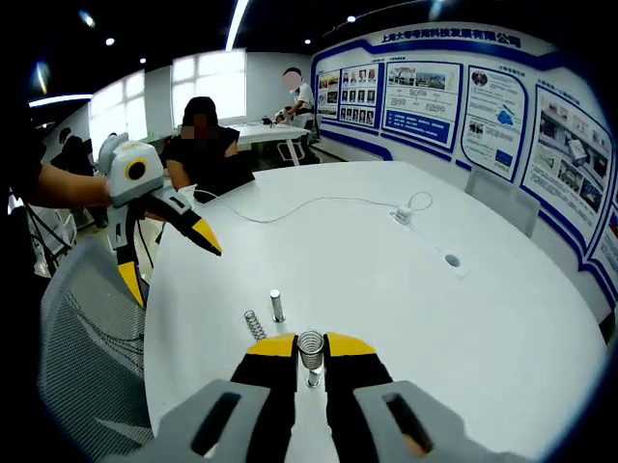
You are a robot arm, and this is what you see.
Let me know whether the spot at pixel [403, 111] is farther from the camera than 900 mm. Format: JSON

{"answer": true}

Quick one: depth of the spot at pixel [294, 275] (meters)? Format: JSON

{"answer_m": 0.334}

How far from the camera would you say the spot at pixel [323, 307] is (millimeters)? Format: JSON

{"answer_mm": 285}

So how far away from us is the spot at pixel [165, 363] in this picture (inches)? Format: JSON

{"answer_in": 7.1}

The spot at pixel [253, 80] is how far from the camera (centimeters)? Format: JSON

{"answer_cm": 325.3}

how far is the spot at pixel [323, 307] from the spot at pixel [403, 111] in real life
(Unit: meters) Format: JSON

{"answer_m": 2.704}

